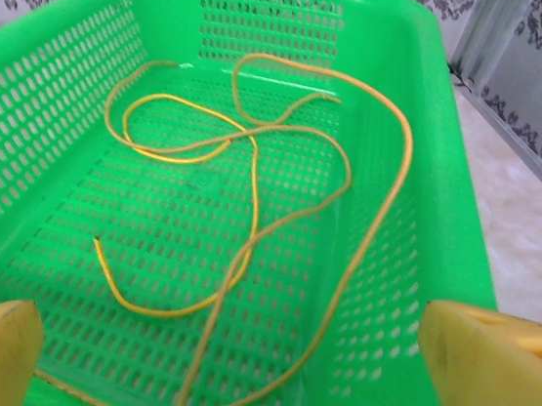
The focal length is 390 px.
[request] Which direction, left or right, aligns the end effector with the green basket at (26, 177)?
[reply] left
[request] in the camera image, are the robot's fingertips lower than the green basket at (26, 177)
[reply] yes
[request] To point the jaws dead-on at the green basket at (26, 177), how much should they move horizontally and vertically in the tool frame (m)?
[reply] left by 0.133 and down by 0.037
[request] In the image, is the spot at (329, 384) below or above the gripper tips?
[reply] below
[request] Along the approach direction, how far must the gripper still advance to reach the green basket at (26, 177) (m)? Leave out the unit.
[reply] 0.157
